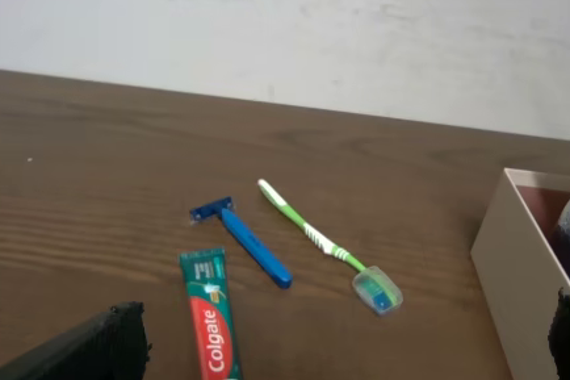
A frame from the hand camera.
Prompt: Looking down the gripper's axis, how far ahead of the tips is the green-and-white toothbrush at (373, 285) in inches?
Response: 7.1 inches

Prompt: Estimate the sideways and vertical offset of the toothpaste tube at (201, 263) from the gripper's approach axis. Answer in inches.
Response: left 4.1 inches, then down 5.1 inches

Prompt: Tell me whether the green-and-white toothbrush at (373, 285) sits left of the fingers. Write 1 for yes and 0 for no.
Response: 0

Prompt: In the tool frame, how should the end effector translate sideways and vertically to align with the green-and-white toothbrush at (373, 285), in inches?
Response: right 1.0 inches, then down 5.8 inches

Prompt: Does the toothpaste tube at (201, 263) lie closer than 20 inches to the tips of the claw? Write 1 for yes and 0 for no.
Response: 1

